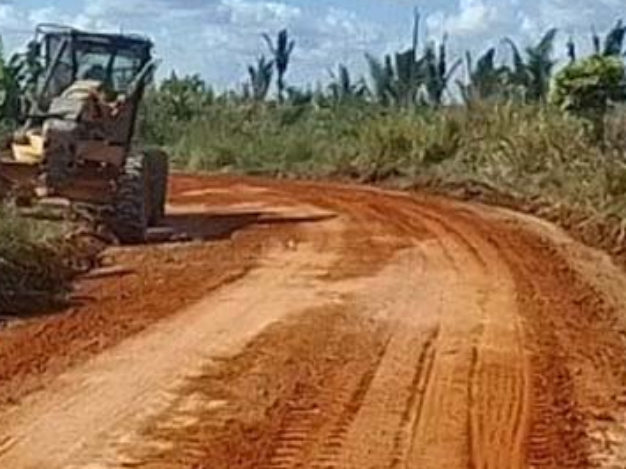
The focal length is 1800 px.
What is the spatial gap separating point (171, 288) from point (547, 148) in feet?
48.1

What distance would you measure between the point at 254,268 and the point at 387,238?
143 inches

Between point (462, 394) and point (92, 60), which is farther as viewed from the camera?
point (92, 60)

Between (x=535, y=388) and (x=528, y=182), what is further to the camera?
(x=528, y=182)

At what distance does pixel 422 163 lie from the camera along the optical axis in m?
34.9

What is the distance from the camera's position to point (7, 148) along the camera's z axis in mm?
21271

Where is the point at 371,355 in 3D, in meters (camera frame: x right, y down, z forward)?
(0.38, 0.79, 11.84)

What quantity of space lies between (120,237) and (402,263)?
4625mm

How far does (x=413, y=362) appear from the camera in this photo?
11629 millimetres

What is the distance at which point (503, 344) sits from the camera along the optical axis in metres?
12.4

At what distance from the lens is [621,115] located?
1047 inches

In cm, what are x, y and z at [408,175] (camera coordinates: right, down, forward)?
(181, -113, 3454)

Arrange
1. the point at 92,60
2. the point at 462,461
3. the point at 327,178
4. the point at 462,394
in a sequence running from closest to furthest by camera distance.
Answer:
the point at 462,461, the point at 462,394, the point at 92,60, the point at 327,178

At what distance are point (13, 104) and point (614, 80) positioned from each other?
31.3 ft

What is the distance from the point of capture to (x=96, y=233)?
20.3 m

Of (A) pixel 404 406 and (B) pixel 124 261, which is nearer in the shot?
(A) pixel 404 406

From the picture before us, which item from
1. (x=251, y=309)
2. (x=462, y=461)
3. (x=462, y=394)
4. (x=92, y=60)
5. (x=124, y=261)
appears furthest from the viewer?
(x=92, y=60)

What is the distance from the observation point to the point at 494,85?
38388 millimetres

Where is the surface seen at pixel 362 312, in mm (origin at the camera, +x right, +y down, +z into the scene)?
(376, 598, 13848)

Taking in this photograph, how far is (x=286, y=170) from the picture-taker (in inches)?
1551

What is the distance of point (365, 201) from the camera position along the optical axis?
27174 millimetres

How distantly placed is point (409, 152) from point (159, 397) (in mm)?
25648

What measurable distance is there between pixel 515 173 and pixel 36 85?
9.18 meters
